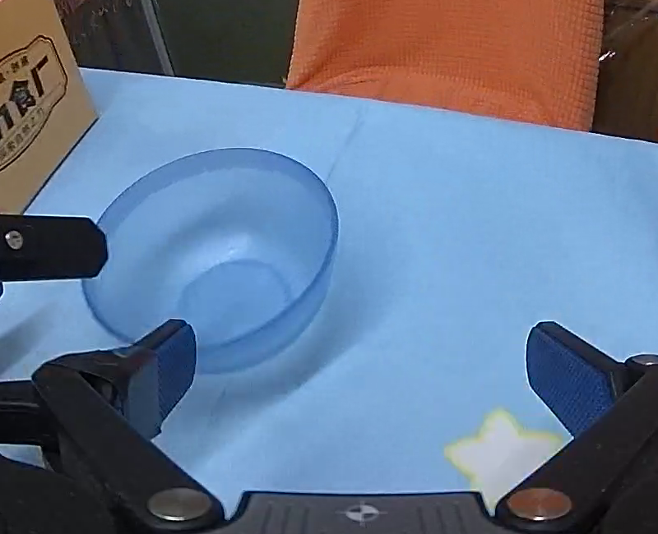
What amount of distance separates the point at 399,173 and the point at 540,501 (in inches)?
9.28

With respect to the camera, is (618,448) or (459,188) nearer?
(618,448)

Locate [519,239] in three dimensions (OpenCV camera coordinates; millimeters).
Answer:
(80, -11, 251)

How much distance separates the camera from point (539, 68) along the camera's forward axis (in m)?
0.627

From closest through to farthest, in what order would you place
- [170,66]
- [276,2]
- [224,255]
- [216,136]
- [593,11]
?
1. [224,255]
2. [216,136]
3. [593,11]
4. [276,2]
5. [170,66]

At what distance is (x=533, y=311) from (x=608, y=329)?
0.099 feet

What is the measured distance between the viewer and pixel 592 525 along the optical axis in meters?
0.059

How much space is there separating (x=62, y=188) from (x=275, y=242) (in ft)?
0.456

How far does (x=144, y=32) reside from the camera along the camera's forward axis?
1.622 meters

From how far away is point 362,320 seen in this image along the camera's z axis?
0.238 meters

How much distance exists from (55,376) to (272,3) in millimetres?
1510

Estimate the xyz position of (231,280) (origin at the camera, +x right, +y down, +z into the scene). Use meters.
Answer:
(-0.041, 0.006, 0.260)

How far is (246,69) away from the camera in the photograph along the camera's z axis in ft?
5.369

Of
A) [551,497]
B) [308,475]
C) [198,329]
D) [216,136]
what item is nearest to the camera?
[551,497]

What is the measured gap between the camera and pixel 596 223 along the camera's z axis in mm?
247

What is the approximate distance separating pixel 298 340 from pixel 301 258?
0.038 meters

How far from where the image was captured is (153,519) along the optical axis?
58 mm

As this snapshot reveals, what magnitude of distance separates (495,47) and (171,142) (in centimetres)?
46.5

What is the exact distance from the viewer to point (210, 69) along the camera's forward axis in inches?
66.04

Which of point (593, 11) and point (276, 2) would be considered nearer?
point (593, 11)

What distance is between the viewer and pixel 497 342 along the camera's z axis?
0.730 ft

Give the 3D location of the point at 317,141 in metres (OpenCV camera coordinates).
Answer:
(-0.006, -0.064, 0.309)
